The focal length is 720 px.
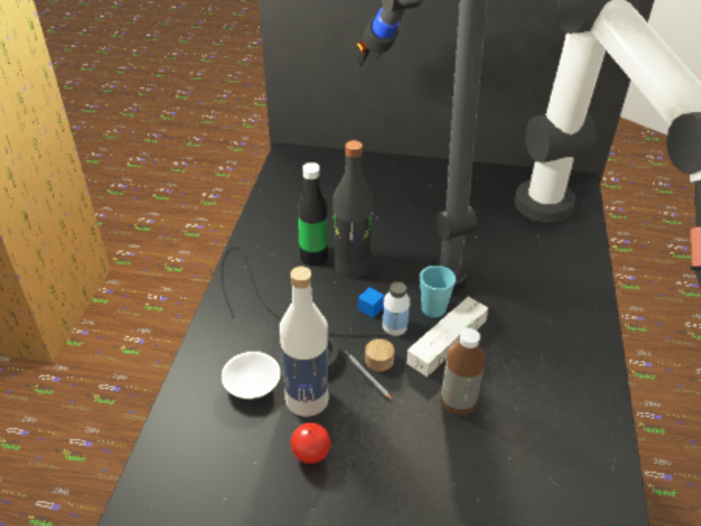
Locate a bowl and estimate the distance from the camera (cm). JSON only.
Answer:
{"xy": [251, 375], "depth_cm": 129.8}

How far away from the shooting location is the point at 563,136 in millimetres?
1509

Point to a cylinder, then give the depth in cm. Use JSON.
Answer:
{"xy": [380, 355], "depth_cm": 130.4}

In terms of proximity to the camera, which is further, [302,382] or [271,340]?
[271,340]

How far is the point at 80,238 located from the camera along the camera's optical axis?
2515 millimetres

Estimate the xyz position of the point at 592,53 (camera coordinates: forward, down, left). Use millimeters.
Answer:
(1383, -396, -459)

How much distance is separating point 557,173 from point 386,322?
0.532 metres

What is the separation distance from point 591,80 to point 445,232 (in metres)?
0.423

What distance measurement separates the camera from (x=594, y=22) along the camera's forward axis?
1.320 metres

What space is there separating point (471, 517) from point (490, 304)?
18.43 inches

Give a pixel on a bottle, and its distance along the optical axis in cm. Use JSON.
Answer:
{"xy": [397, 310], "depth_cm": 133.6}

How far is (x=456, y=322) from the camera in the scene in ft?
4.450

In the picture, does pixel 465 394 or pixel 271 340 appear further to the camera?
pixel 271 340

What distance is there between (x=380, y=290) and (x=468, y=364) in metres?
0.351

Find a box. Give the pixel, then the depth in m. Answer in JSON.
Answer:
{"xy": [445, 336], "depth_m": 1.330}

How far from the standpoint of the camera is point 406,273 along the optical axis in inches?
59.55

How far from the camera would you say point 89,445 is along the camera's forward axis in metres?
2.193

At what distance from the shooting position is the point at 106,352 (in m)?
2.474

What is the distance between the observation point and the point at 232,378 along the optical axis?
128.3 cm

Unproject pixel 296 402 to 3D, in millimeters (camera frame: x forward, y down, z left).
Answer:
(1219, 237, 93)

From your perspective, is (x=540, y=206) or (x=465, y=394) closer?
(x=465, y=394)
